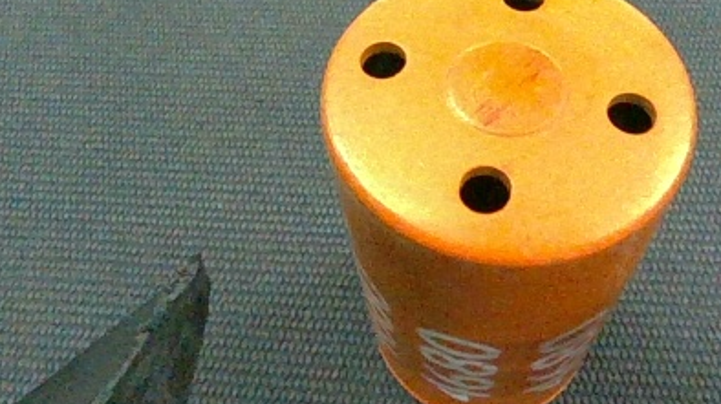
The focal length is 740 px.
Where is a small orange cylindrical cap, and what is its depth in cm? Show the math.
Location: (509, 187)
Edges: (323, 92), (636, 262)
Size in the image = sqrt((636 - 323)**2 + (262 - 92)**2) = 356 px
Actual size ~ 4.2 cm
Distance = focal length * actual size / size in the image = 740 * 4.2 / 356 = 8.7 cm
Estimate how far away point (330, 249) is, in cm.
16.2
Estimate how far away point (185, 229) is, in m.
0.17
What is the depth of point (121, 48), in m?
0.20
